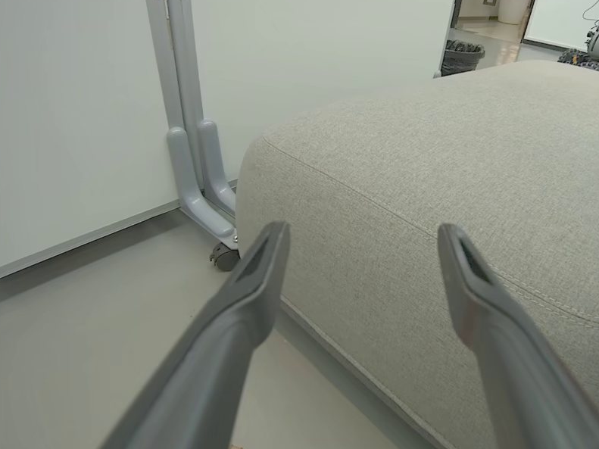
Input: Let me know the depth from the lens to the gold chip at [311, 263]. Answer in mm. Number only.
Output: no gold chip visible
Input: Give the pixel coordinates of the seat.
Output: [488, 151]
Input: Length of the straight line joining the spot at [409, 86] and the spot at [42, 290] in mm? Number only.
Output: 759
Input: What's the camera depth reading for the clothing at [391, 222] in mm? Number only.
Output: not visible
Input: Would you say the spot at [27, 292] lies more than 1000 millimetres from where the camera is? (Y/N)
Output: N
